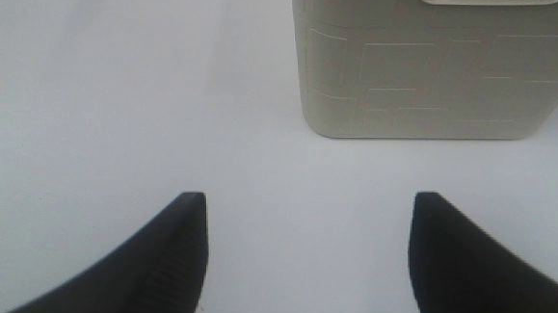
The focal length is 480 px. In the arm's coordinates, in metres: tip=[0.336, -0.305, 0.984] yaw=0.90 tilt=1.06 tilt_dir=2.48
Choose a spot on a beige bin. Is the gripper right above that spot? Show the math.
Beige bin: pixel (434, 51)
Going straight down, the gripper lands: below the picture
Gap right in the picture ≈ 0.076 m
Gap up in the picture ≈ 0.149 m
Picture right, in the arm's axes = (cos(yaw), sin(yaw)) = (cos(0.90), sin(0.90)) = (0.622, 0.783)
Picture up, in the arm's axes = (-sin(yaw), cos(yaw)) = (-0.783, 0.622)
Move = gap right × picture right + gap up × picture up = 0.076 × (0.622, 0.783) + 0.149 × (-0.783, 0.622) = (-0.069, 0.152) m
Goal = tip + move = (0.336, -0.305) + (-0.069, 0.152) = (0.267, -0.153) m
Length of the move = √((-0.069)² + 0.152²) = 0.167 m
Lined up (within 0.02 m)? 0.167 ≥ 0.02, so no
